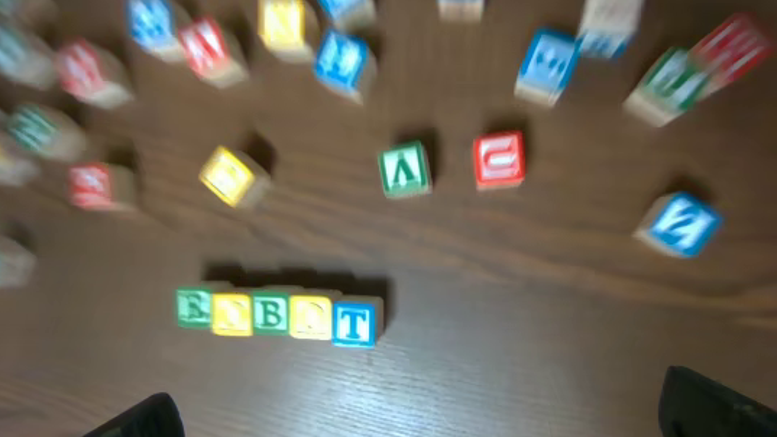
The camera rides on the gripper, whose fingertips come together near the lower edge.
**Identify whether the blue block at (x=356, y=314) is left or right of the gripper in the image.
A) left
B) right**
A) left

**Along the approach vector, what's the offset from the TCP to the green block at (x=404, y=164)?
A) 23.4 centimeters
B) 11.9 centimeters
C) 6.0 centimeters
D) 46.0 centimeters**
A) 23.4 centimeters

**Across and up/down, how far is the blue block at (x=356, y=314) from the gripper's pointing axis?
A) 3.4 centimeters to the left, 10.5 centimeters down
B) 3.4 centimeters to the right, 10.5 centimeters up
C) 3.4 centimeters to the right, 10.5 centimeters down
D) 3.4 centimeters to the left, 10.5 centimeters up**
A) 3.4 centimeters to the left, 10.5 centimeters down

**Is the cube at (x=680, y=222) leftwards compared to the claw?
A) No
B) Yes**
A) No

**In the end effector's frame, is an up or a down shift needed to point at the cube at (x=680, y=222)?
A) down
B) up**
A) down

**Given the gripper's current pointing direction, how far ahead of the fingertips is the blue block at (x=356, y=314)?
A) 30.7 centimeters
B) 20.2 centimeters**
B) 20.2 centimeters

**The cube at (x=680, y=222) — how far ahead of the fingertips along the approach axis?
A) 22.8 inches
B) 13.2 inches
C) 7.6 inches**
C) 7.6 inches

